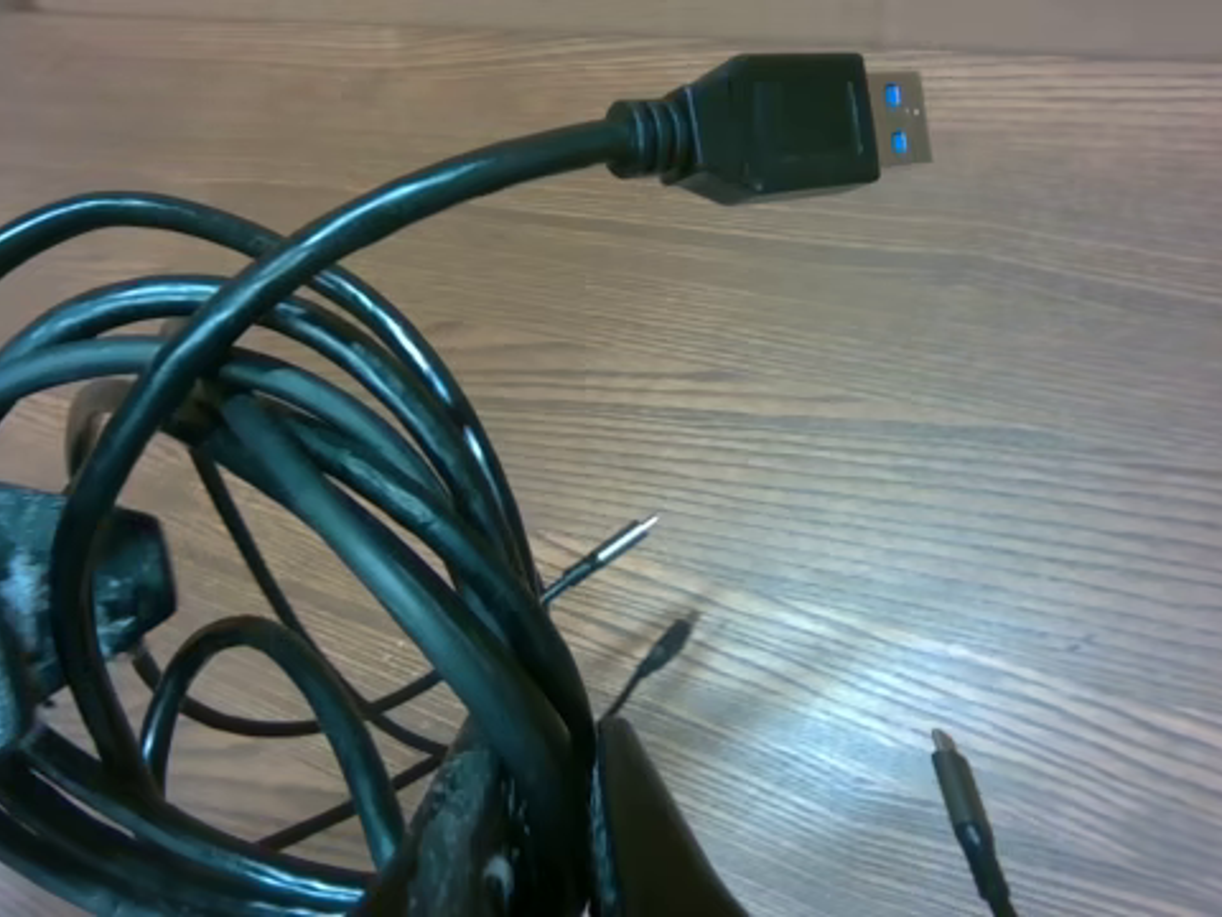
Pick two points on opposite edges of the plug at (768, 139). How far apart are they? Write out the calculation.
True size ≈ 1.6 cm
Endpoints: (758, 55), (775, 197)
Size in pixels = sqrt((775 - 758)^2 + (197 - 55)^2) = 143 px
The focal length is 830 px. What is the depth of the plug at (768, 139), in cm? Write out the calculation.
Distance = focal length * true size / size in pixels = 830 * 1.6 / 143 = 9.3 cm
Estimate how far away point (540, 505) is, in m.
0.479
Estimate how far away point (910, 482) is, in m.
0.431
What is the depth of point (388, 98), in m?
0.645
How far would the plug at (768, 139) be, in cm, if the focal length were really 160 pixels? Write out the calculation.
Distance = focal length * true size / size in pixels = 160 * 1.6 / 143 = 1.8 cm
